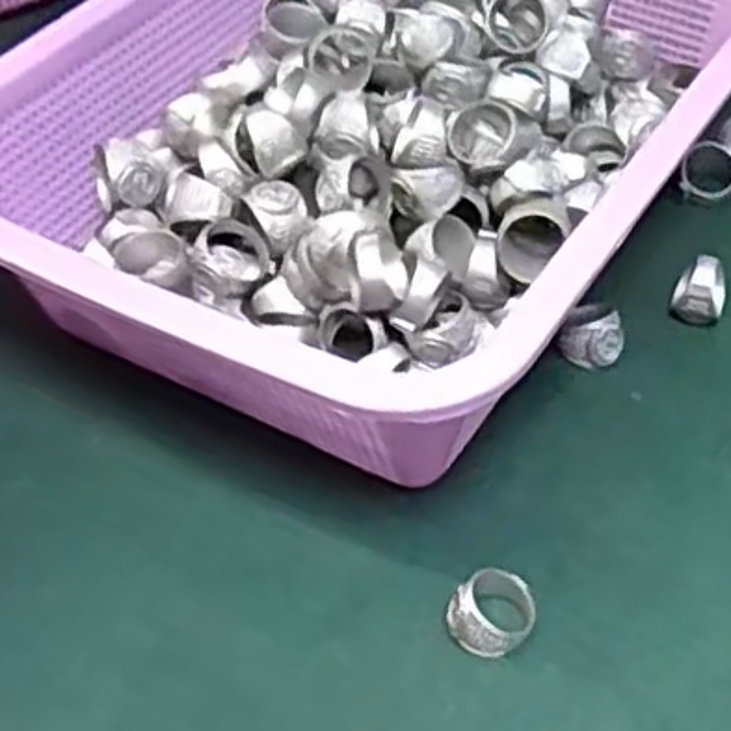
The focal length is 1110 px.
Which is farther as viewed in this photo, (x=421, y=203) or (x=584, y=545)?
(x=421, y=203)

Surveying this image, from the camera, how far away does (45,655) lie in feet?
1.103

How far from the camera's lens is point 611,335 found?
396 mm

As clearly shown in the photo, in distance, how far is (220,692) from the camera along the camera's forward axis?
12.75 inches

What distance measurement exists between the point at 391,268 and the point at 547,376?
7.5 cm

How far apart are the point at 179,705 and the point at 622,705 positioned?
0.129 metres

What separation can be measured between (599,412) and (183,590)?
15.5cm

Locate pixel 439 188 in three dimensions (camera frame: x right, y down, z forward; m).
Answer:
(0.026, -0.060, 0.388)

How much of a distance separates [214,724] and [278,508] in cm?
8.2

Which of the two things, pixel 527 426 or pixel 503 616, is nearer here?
pixel 503 616

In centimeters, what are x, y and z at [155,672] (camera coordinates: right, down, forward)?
(-6.2, 9.2, 33.1)

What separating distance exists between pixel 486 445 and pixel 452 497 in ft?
0.082

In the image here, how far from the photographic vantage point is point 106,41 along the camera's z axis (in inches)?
17.05

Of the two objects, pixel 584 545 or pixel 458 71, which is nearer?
pixel 584 545

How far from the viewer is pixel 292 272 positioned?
391mm

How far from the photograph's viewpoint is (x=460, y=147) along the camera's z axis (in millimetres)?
399

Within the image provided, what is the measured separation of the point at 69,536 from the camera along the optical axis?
0.370 meters

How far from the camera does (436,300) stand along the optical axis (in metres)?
0.375

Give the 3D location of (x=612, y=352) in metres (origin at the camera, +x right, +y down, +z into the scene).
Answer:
(0.090, -0.005, 0.399)

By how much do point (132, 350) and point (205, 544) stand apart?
75mm

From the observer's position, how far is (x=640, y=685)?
31.2 cm
